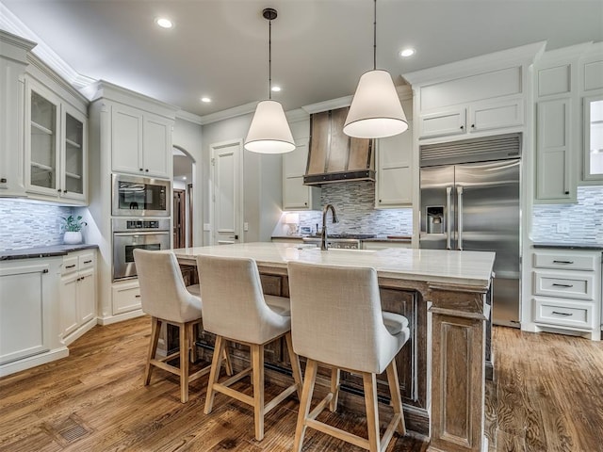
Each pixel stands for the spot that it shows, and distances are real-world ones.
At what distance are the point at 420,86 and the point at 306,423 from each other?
3.69 meters

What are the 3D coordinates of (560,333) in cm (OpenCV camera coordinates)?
(262, 109, 327)

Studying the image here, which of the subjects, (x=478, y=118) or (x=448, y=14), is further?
(x=478, y=118)

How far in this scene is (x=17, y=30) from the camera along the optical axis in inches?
107

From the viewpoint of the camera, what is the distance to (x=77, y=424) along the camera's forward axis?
71.0 inches

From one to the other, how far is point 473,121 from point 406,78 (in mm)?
909

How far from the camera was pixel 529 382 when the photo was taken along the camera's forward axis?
2252 mm

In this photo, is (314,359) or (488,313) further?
(488,313)

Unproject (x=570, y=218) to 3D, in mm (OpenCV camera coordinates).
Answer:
(2975, -78, 3562)

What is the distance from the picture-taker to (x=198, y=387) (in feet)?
7.18

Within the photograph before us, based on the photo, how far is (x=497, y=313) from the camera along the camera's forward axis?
135 inches

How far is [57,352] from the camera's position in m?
2.65

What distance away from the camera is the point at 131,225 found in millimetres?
3812

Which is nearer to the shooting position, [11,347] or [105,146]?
[11,347]

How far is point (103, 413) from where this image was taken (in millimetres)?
1898

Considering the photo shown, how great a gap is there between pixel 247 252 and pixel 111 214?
87.1 inches

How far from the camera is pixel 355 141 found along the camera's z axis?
14.5 feet

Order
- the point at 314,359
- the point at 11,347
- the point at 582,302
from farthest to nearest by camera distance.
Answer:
the point at 582,302 > the point at 11,347 > the point at 314,359

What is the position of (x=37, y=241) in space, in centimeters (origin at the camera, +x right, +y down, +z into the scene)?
(-269, 16, 327)

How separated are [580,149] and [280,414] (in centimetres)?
372

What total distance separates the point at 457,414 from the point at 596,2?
3248 mm

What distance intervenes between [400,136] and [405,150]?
19 cm

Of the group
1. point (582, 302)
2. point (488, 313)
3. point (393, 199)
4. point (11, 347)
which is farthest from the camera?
point (393, 199)
